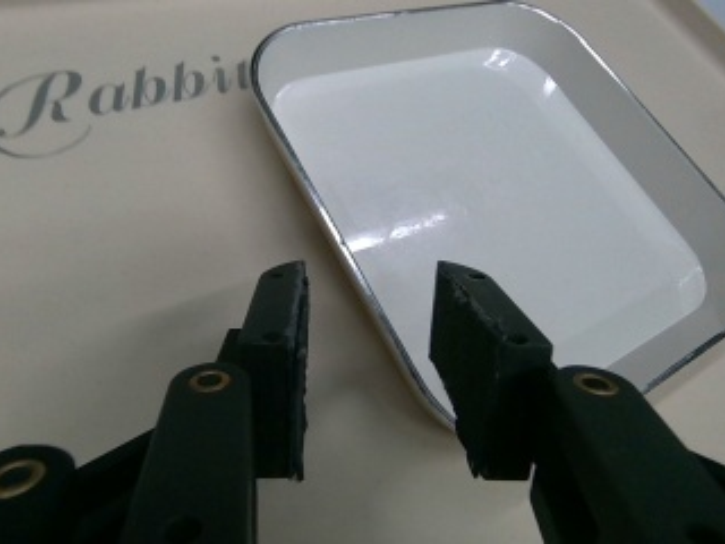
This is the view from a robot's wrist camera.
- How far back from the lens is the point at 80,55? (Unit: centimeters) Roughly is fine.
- Estimated at 16 cm.
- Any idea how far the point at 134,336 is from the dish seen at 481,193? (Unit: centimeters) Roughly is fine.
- Roughly 13 cm in a straight line.
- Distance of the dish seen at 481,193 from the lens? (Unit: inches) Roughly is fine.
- It's about 7 in away.
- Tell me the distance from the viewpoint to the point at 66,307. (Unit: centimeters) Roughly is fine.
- I'd estimate 12 cm.
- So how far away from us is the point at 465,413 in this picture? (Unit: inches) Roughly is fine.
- Somewhere near 3 in.
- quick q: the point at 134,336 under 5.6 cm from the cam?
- No
